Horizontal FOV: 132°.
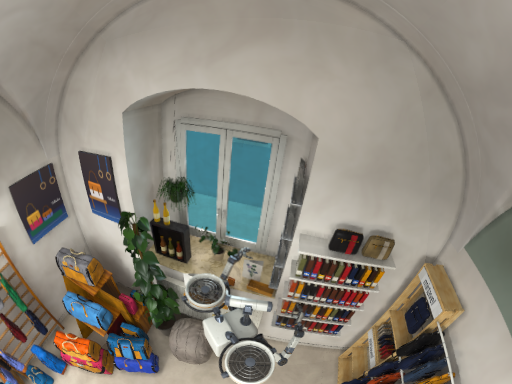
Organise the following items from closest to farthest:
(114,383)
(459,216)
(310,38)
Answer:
(310,38)
(459,216)
(114,383)

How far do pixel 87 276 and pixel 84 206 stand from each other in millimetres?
861

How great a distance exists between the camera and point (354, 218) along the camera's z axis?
57.00 inches

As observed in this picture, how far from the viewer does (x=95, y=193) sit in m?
1.914

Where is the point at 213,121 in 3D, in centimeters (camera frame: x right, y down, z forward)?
(-38.3, -63.5, 190.7)

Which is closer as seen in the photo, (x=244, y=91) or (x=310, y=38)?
(x=310, y=38)

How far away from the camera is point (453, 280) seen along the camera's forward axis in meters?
1.123

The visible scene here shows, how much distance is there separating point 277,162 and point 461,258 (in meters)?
1.775

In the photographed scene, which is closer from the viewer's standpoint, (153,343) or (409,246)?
(409,246)

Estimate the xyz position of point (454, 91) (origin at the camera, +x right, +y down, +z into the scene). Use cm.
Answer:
(113.8, -57.6, 81.4)

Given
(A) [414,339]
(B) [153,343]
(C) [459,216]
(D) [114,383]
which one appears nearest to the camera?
(A) [414,339]

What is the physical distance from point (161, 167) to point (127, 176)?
0.548 metres

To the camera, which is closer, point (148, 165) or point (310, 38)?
point (310, 38)

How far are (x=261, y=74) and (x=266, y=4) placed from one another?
1.462ft

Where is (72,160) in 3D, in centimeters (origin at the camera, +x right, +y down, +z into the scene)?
(-202.2, -34.7, 184.2)

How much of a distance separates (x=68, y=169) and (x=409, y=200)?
332.7 cm

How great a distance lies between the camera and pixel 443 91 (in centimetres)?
91.6

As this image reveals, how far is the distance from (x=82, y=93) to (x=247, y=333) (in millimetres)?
2390

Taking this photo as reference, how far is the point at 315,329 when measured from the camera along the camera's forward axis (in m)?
1.888

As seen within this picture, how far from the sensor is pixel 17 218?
4.442 ft

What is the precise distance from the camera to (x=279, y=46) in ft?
3.481

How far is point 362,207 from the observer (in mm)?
1397

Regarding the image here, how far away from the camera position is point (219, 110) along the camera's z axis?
1.870m
